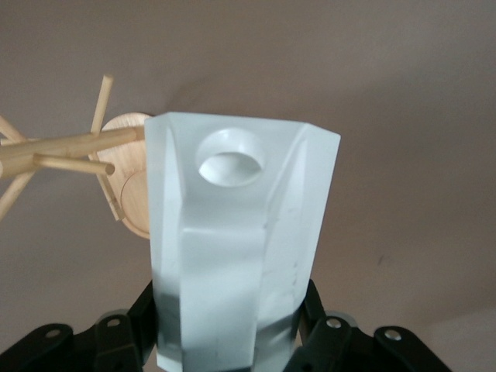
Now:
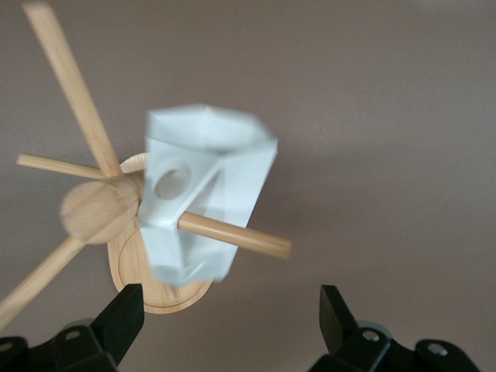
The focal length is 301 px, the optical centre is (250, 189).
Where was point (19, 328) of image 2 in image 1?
[73, 259]
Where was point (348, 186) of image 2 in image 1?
[303, 109]
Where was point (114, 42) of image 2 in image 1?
[69, 32]
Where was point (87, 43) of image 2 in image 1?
[50, 40]
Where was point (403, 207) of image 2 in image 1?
[366, 118]
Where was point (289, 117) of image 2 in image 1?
[231, 57]
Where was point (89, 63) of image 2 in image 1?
[57, 56]
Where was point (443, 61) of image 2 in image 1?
out of view
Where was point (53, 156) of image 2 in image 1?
[55, 135]
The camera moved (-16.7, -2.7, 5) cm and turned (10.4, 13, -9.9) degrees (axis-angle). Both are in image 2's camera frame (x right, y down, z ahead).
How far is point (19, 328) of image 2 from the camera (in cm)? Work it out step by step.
Same point in image 1: (73, 259)
Lens distortion: small
Corrected for the turn = (73, 259) rotated by (-10.4, -13, 9.9) degrees = (-69, 293)
Shift in x = -69 - 19 = -88 px
Pixels from centre = -69 - 250 = -319 px
Depth = (focal length · move right - pixels from centre · move ahead) / shift = (301 · (-16.7) - (-319) · 5) / (-88) = (-5026.7 - (-1595)) / (-88) = -3431.7 / (-88) = 39.0 cm
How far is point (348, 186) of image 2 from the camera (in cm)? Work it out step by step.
Same point in image 1: (303, 109)
Lens distortion: small
Corrected for the turn = (303, 109) rotated by (-10.4, -13, 9.9) degrees = (242, 170)
Shift in x = 242 - 348 = -106 px
Pixels from centre = 242 - 250 = -8 px
Depth = (focal length · move right - pixels from centre · move ahead) / shift = (301 · (-16.7) - (-8) · 5) / (-106) = (-5026.7 - (-40)) / (-106) = -4986.7 / (-106) = 47.0 cm
